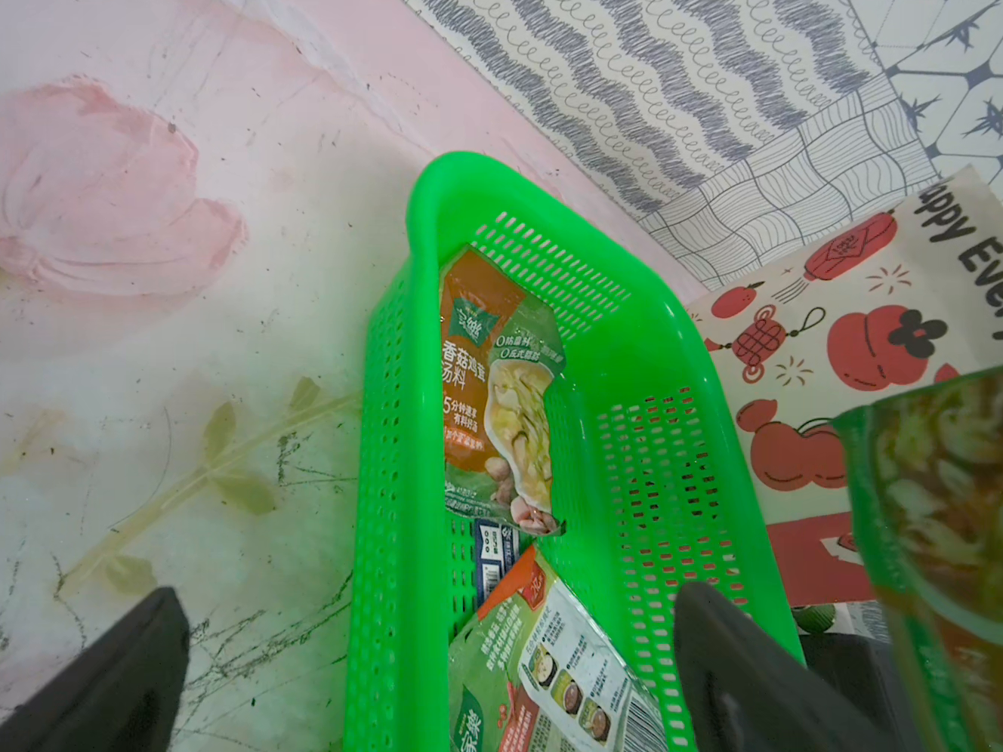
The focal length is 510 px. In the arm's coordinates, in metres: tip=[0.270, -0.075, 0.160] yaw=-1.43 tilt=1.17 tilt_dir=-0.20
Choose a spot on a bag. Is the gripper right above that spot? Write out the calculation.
Bag: pixel (853, 324)
Spot straight below the gripper: (195, 650)
Error right in the picture ≈ 0.308 m
Error up in the picture ≈ 0.164 m
Picture right, in the arm's axes = (cos(yaw), sin(yaw)) = (cos(-1.43), sin(-1.43)) = (0.140, -0.990)
Picture up, in the arm's axes = (-sin(yaw), cos(yaw)) = (0.990, 0.140)
Move = error right × picture right + error up × picture up = 0.308 × (0.140, -0.990) + 0.164 × (0.990, 0.140) = (0.205, -0.282) m
Target = tip + move = (0.270, -0.075) + (0.205, -0.282) = (0.475, -0.357) m
Distance to move = √(0.205² + (-0.282)²) = 0.349 m
Lined up (within 0.02 m)? 0.349 ≥ 0.02, so no
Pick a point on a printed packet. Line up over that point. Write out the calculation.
Printed packet: pixel (547, 675)
Spot straight below the gripper: (195, 650)
Error right in the picture ≈ 0.186 m
Error up in the picture ≈ -0.007 m
Picture right, in the arm's axes = (cos(yaw), sin(yaw)) = (cos(-1.43), sin(-1.43)) = (0.140, -0.990)
Picture up, in the arm's axes = (-sin(yaw), cos(yaw)) = (0.990, 0.140)
Move = error right × picture right + error up × picture up = 0.186 × (0.140, -0.990) + (-0.007) × (0.990, 0.140) = (0.019, -0.185) m
Target = tip + move = (0.270, -0.075) + (0.019, -0.185) = (0.289, -0.260) m
Distance to move = √(0.019² + (-0.185)²) = 0.186 m
Lined up to begin with (within 0.02 m)? 0.186 ≥ 0.02, so no
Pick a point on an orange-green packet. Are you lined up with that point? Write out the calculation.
Orange-green packet: pixel (491, 396)
Spot straight below the gripper: (195, 650)
Error right in the picture ≈ 0.136 m
Error up in the picture ≈ 0.126 m
Picture right, in the arm's axes = (cos(yaw), sin(yaw)) = (cos(-1.43), sin(-1.43)) = (0.140, -0.990)
Picture up, in the arm's axes = (-sin(yaw), cos(yaw)) = (0.990, 0.140)
Move = error right × picture right + error up × picture up = 0.136 × (0.140, -0.990) + 0.126 × (0.990, 0.140) = (0.144, -0.117) m
Target = tip + move = (0.270, -0.075) + (0.144, -0.117) = (0.414, -0.192) m
Distance to move = √(0.144² + (-0.117)²) = 0.186 m
Lined up (within 0.02 m)? 0.186 ≥ 0.02, so no
